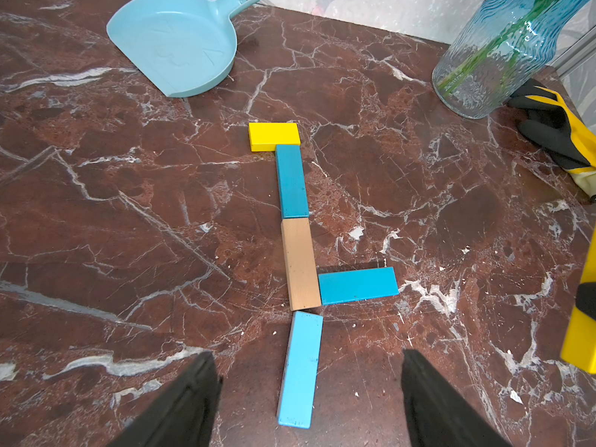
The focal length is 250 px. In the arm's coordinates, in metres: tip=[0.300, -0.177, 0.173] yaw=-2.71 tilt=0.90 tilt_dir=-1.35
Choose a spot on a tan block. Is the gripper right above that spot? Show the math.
Tan block: pixel (303, 288)
Spot straight below the gripper: (263, 347)
Gap right in the picture ≈ 0.035 m
Gap up in the picture ≈ 0.050 m
Picture right, in the arm's axes = (cos(yaw), sin(yaw)) = (cos(-2.71), sin(-2.71)) = (-0.908, -0.418)
Picture up, in the arm's axes = (-sin(yaw), cos(yaw)) = (0.418, -0.908)
Move = gap right × picture right + gap up × picture up = 0.035 × (-0.908, -0.418) + 0.050 × (0.418, -0.908) = (-0.011, -0.060) m
New position = tip + move = (0.300, -0.177) + (-0.011, -0.060) = (0.289, -0.237) m
Distance to move = √((-0.011)² + (-0.060)²) = 0.061 m
Lined up (within 0.02 m)? 0.061 ≥ 0.02, so no
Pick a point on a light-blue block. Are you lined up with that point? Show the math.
Light-blue block: pixel (306, 330)
Spot straight below the gripper: (263, 347)
Gap right in the picture ≈ 0.038 m
Gap up in the picture ≈ 0.013 m
Picture right, in the arm's axes = (cos(yaw), sin(yaw)) = (cos(-2.71), sin(-2.71)) = (-0.908, -0.418)
Picture up, in the arm's axes = (-sin(yaw), cos(yaw)) = (0.418, -0.908)
Move = gap right × picture right + gap up × picture up = 0.038 × (-0.908, -0.418) + 0.013 × (0.418, -0.908) = (-0.029, -0.028) m
New position = tip + move = (0.300, -0.177) + (-0.029, -0.028) = (0.271, -0.205) m
Distance to move = √((-0.029)² + (-0.028)²) = 0.040 m
Lined up (within 0.02 m)? 0.040 ≥ 0.02, so no
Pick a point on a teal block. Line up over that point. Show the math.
Teal block: pixel (291, 176)
Spot straight below the gripper: (263, 347)
Gap right in the picture ≈ 0.019 m
Gap up in the picture ≈ 0.171 m
Picture right, in the arm's axes = (cos(yaw), sin(yaw)) = (cos(-2.71), sin(-2.71)) = (-0.908, -0.418)
Picture up, in the arm's axes = (-sin(yaw), cos(yaw)) = (0.418, -0.908)
Move = gap right × picture right + gap up × picture up = 0.019 × (-0.908, -0.418) + 0.171 × (0.418, -0.908) = (0.054, -0.163) m
New position = tip + move = (0.300, -0.177) + (0.054, -0.163) = (0.354, -0.340) m
Distance to move = √(0.054² + (-0.163)²) = 0.172 m
Already lined up (within 0.02 m)? 0.172 ≥ 0.02, so no
